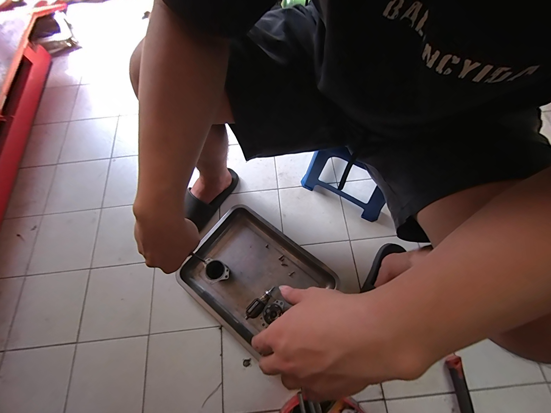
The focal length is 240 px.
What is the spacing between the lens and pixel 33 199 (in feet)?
2.599

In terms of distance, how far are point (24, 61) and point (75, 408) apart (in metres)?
1.174

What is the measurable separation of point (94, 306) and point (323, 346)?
0.760m

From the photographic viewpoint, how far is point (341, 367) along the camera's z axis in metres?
0.177

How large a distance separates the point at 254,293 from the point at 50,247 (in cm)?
65.7

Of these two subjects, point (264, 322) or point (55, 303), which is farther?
point (55, 303)

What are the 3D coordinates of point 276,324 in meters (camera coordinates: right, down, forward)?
(0.001, 0.113, 0.228)

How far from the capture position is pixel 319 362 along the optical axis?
18.8 centimetres

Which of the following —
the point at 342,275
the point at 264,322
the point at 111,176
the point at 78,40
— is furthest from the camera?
the point at 78,40

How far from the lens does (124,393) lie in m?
0.601

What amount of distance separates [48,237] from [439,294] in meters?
1.024

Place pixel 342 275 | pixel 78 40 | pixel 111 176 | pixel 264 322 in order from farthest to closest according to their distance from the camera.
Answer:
pixel 78 40
pixel 111 176
pixel 342 275
pixel 264 322

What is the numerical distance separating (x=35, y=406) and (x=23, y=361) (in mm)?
119

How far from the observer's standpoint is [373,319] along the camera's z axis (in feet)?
0.557

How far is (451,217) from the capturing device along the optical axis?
30.3 centimetres

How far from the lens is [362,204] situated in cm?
70.3

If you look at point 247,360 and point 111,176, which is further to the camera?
point 111,176

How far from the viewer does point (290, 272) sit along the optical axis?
68.6cm

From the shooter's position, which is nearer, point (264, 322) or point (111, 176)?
point (264, 322)

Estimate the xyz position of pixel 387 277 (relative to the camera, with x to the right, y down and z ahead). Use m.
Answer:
(0.276, 0.175, 0.586)

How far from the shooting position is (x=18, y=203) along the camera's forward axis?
78.1cm

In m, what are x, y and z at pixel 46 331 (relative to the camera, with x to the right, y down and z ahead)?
(-0.627, 0.340, 0.650)

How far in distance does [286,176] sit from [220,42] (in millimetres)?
569
